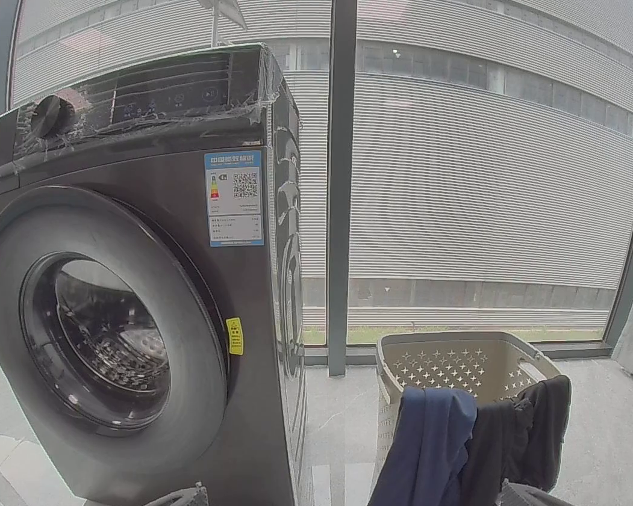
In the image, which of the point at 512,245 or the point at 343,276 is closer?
the point at 343,276

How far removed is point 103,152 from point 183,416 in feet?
1.21

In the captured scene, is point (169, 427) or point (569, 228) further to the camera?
point (569, 228)

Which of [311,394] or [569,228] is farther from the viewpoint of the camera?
[569,228]

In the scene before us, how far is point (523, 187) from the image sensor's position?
1123 millimetres

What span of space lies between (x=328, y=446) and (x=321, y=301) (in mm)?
539

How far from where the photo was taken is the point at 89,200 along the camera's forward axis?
34.0cm

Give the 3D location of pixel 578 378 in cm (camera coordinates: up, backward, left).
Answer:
(-48.1, -100.2, -113.7)

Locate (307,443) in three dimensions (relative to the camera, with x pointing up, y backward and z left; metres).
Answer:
(-0.527, -0.770, 0.035)

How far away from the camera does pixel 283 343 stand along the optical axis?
464 mm

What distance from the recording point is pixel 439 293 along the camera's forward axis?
121.5 cm

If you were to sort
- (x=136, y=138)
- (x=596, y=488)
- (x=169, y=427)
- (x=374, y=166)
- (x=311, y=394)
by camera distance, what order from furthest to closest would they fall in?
1. (x=374, y=166)
2. (x=311, y=394)
3. (x=596, y=488)
4. (x=169, y=427)
5. (x=136, y=138)

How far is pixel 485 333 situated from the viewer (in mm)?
696

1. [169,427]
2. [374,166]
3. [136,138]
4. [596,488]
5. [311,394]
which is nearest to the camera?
[136,138]

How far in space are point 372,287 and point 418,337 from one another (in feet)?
1.73

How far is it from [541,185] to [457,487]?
3.914 feet

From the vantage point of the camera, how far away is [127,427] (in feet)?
1.45

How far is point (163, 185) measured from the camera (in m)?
0.37

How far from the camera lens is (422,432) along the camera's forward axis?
1.393 feet

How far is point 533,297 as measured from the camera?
120.9 cm

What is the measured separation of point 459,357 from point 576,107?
120.9 cm

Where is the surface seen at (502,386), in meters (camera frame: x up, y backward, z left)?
(-0.328, -0.675, -0.483)

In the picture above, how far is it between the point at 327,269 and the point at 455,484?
74.8cm
